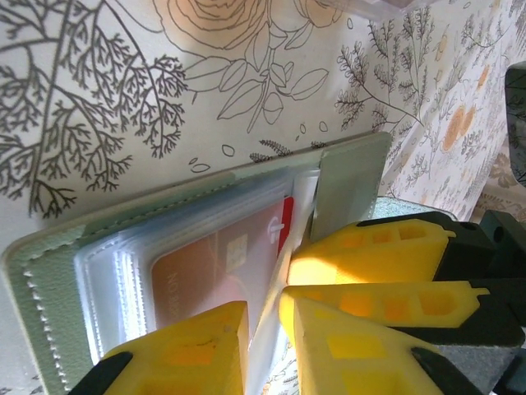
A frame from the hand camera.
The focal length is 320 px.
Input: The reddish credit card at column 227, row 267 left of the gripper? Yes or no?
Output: Yes.
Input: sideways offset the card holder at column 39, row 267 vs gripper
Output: 4.5 cm left.
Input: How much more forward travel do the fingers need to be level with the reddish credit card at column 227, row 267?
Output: Approximately 0.5 cm.
